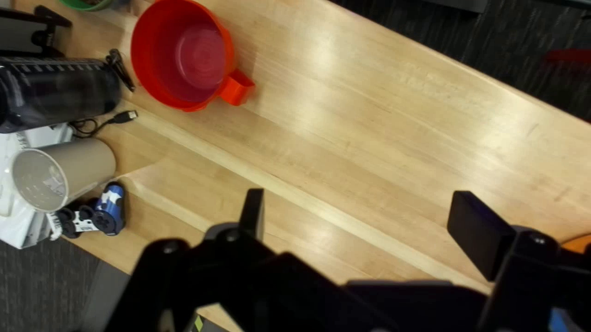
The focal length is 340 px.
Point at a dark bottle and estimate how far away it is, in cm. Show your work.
Pixel: (55, 92)
Edge pixels: (60, 58), (60, 122)
Span in pixels = 122 - 58 = 64 px
True span ≈ 8.7 cm
Distance = focal length × true span / span in pixels = 340 × 8.7 / 64 = 46.2 cm
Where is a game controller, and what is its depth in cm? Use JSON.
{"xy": [101, 214], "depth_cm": 59.6}
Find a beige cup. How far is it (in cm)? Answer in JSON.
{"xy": [69, 170], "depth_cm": 49.8}
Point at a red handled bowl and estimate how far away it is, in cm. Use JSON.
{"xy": [193, 60], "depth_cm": 50.9}
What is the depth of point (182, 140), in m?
0.559
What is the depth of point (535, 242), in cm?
11.3
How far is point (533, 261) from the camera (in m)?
0.097
